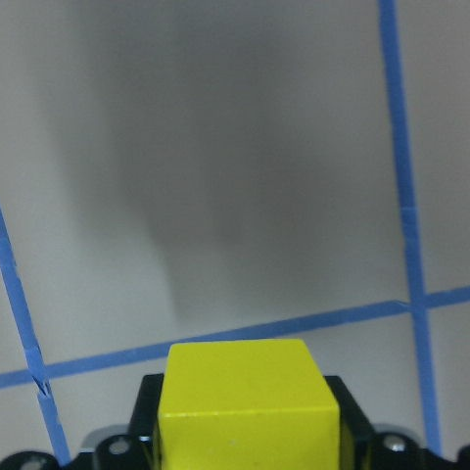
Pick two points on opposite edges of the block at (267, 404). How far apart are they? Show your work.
Actual span ≈ 5.1 cm
Edges: (160, 404), (337, 404)
Span in the image = 337 - 160 = 177 px
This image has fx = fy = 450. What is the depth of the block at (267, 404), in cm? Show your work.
Depth = focal length * actual span / span in the image = 450 * 5.1 / 177 = 13.0 cm
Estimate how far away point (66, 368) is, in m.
0.28
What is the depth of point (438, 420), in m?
0.29
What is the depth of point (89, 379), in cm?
28.7
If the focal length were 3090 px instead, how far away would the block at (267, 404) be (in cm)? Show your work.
Depth = focal length * actual span / span in the image = 3090 * 5.1 / 177 = 89.0 cm
